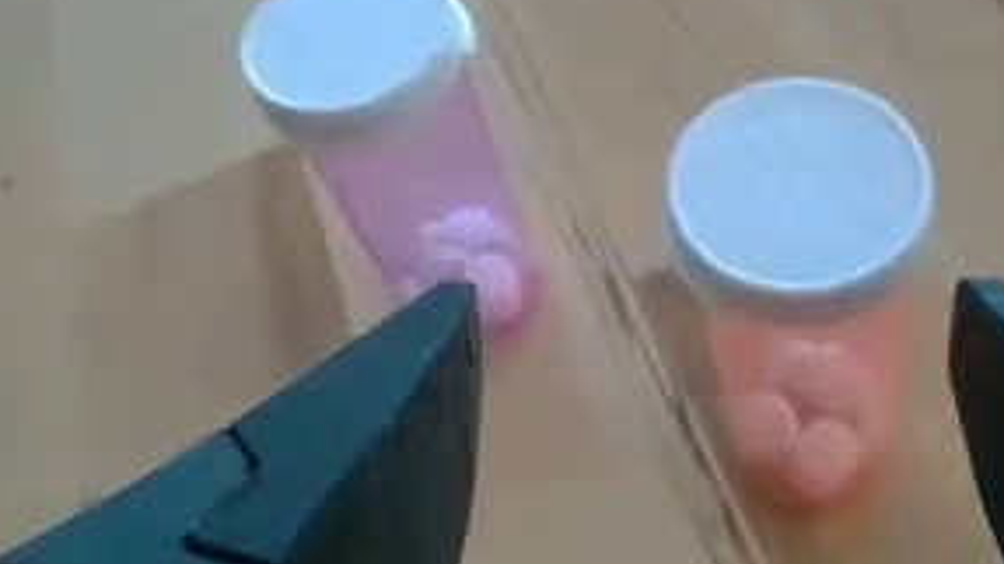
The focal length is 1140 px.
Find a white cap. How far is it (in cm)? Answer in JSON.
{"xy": [795, 166], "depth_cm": 11.5}
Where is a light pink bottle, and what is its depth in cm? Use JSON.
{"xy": [362, 26], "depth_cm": 13.5}
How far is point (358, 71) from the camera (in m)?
0.130
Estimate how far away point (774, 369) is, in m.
0.135
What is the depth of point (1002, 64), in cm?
19.5
